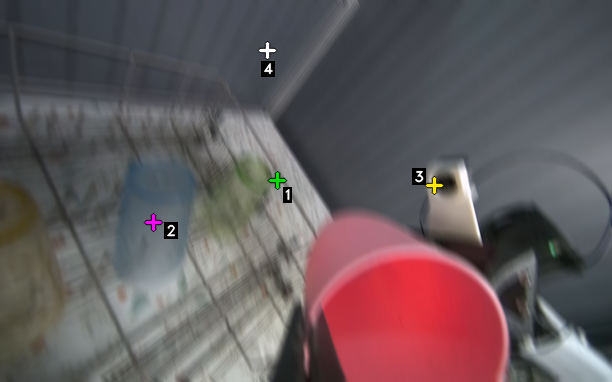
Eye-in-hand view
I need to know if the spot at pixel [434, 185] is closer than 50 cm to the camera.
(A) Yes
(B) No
A
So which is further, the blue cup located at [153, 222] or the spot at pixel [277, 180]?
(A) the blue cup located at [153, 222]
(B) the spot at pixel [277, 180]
B
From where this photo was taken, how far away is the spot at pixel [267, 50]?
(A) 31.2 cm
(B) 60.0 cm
B
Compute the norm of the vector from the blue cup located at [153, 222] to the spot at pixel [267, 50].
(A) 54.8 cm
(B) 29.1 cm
A
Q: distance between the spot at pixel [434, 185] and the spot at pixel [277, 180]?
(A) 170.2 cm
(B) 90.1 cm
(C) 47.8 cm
C
